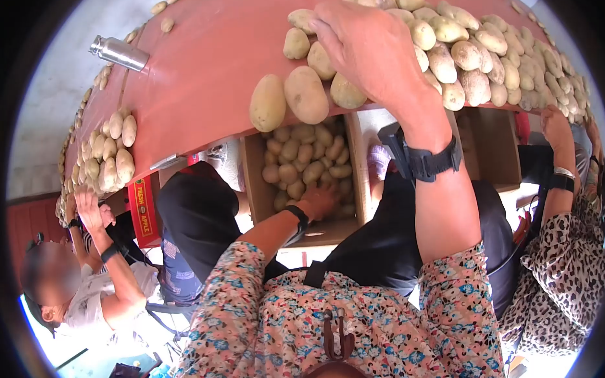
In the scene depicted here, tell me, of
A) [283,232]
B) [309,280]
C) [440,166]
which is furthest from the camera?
[283,232]

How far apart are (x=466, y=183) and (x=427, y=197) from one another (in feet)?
0.162

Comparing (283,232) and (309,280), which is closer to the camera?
(309,280)

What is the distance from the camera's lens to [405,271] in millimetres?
271

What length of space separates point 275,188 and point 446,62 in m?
0.577

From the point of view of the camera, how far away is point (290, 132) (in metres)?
0.559

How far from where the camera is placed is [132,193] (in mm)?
632

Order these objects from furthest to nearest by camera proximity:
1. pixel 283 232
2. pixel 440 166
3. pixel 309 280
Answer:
pixel 283 232 → pixel 309 280 → pixel 440 166

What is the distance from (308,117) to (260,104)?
72mm

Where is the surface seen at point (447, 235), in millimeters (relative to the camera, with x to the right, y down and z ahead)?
(167, 51, 181)

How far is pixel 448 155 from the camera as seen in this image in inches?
5.78

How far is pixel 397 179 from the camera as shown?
0.999ft

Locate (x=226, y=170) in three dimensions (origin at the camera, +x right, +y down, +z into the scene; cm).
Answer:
(-31.2, -7.8, 77.9)

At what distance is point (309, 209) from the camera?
438 millimetres

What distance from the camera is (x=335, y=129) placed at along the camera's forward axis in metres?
0.567

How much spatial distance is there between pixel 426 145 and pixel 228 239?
1.259ft

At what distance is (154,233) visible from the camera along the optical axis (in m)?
0.721

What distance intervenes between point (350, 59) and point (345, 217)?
1.856 feet

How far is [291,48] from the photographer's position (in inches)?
11.16

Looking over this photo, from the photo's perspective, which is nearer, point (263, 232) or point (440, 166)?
point (440, 166)

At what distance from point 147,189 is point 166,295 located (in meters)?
0.503

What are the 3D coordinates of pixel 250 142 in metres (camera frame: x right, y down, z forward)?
(-0.144, -0.130, 0.531)
